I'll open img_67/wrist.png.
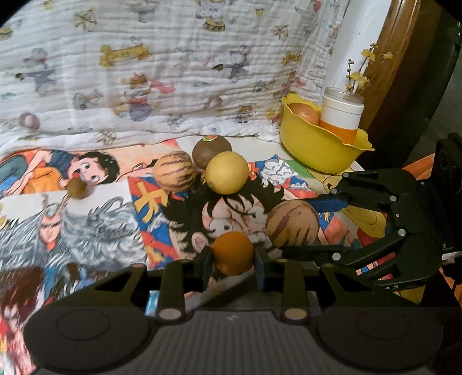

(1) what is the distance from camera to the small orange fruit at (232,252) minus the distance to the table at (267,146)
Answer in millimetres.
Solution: about -275 millimetres
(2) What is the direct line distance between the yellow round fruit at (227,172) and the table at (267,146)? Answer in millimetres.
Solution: about 200 millimetres
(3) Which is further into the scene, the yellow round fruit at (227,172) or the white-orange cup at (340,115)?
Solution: the white-orange cup
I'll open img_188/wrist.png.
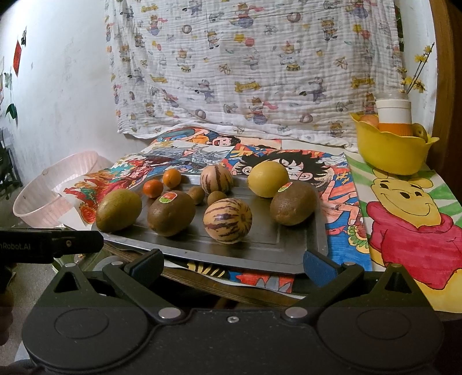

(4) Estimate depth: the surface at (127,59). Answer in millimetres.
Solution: about 609 millimetres
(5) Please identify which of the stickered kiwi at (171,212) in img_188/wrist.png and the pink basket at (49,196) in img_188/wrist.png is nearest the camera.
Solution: the stickered kiwi
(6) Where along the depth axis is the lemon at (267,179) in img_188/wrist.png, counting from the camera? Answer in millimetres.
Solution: about 309 millimetres
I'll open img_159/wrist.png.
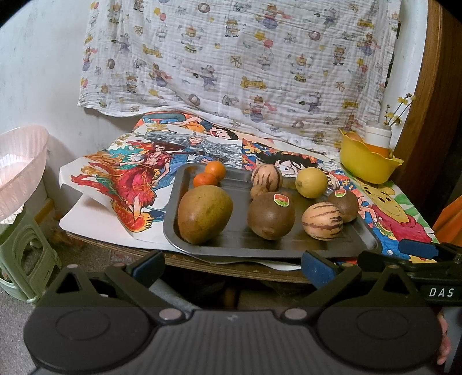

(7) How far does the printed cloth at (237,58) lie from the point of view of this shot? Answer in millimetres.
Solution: about 481 millimetres
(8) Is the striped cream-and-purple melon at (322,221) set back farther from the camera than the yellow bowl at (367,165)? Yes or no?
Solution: no
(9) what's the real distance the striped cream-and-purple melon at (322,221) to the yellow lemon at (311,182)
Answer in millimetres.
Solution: about 118 millimetres
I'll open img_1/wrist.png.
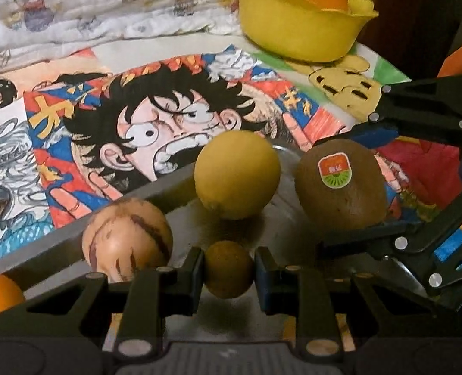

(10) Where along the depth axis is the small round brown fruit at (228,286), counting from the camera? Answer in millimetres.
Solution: about 147 millimetres
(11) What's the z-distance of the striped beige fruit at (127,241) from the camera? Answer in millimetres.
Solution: about 150 millimetres
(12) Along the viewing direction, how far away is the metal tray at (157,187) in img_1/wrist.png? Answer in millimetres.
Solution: about 214 millimetres
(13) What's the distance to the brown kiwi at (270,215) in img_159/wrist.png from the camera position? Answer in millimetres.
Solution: about 227 millimetres
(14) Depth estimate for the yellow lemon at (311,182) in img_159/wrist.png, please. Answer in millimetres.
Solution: about 345 millimetres
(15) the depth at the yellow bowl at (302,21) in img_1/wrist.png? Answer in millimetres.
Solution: about 341 millimetres
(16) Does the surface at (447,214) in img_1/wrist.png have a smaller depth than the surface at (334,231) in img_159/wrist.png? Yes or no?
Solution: yes
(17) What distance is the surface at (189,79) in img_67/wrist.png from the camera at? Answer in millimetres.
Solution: about 290 millimetres
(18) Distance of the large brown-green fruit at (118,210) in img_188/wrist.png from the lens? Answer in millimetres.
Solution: about 248 millimetres
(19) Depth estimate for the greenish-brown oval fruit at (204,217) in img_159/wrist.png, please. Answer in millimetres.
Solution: about 196 millimetres
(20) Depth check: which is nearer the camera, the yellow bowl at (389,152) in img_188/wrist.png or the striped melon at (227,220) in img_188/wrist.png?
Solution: the striped melon
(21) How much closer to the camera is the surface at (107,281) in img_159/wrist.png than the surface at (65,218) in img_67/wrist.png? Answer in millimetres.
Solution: 119 millimetres
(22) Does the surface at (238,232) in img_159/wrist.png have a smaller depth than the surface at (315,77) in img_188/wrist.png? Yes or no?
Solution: yes
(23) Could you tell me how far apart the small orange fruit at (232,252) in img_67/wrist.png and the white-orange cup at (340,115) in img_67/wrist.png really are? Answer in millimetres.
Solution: about 317 millimetres
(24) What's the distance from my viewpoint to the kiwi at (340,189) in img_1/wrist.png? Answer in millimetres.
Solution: about 172 millimetres
